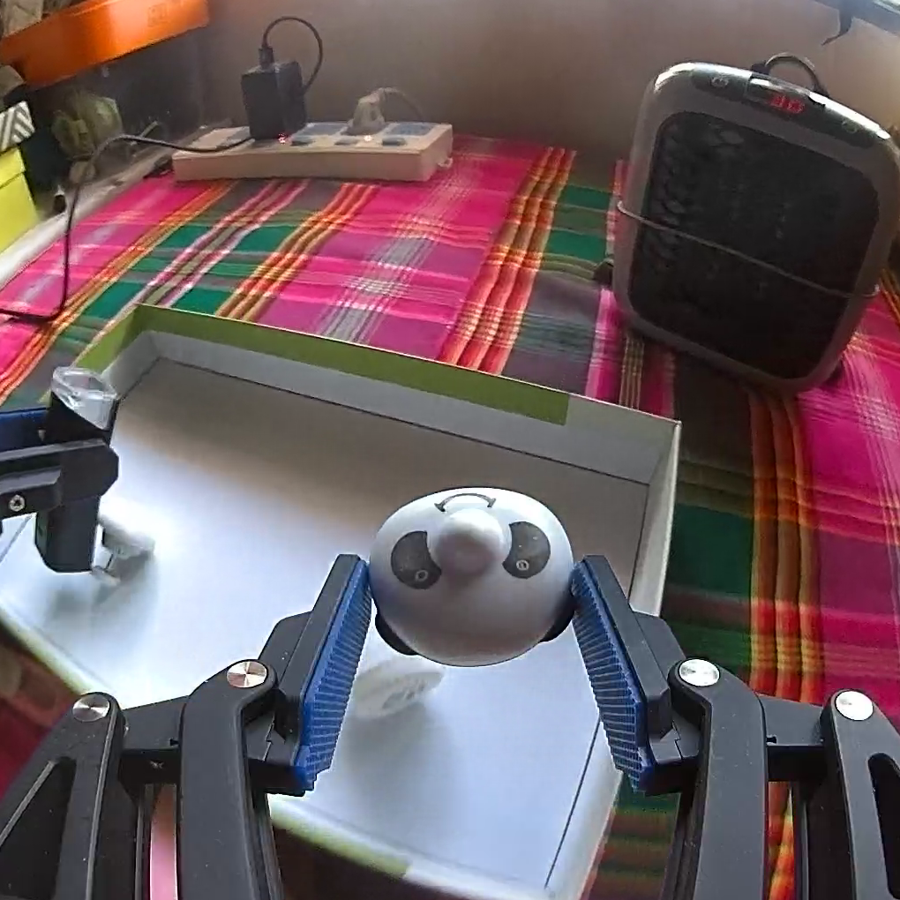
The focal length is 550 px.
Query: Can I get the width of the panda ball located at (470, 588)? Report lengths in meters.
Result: 0.043 meters
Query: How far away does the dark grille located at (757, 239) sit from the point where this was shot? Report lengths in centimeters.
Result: 18.1 centimeters
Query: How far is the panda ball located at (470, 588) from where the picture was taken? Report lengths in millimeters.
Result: 107 millimeters
